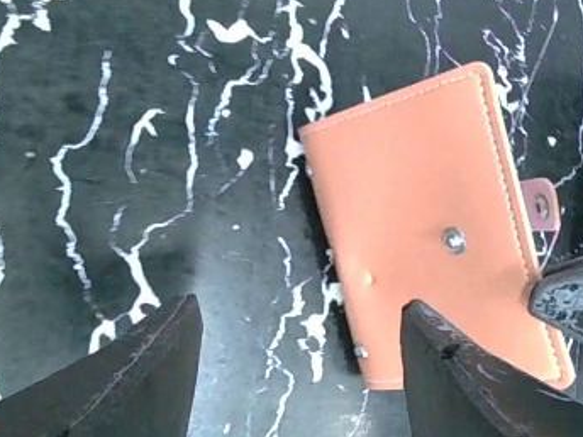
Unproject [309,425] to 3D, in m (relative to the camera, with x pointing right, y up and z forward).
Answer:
(0.007, -0.082, 0.260)

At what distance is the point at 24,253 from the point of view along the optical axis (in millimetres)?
220

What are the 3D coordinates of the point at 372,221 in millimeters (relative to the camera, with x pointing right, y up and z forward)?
(29, -1, 236)

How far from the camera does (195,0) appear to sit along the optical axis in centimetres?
24.4

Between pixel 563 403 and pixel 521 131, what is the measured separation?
23.8cm

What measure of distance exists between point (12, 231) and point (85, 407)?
0.497 feet

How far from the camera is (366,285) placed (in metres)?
0.245

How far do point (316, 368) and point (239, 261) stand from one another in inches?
2.11

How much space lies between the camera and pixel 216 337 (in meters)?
0.245

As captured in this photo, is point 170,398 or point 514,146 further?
point 514,146

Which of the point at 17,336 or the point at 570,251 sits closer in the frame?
the point at 17,336

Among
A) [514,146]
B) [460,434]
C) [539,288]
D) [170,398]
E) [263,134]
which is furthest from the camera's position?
[514,146]

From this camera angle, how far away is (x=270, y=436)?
253 mm

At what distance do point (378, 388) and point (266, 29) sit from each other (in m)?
0.146

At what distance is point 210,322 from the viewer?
244 mm

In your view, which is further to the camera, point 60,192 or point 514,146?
point 514,146

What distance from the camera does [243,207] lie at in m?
0.250

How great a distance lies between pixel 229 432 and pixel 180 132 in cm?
11.3

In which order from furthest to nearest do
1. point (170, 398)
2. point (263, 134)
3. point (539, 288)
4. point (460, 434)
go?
point (263, 134) > point (539, 288) > point (170, 398) > point (460, 434)

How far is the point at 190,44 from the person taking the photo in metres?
0.243

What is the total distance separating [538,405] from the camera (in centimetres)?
8.5

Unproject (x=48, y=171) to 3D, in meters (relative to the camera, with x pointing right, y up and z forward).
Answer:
(-0.081, 0.016, 0.223)

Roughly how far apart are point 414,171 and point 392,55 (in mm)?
78
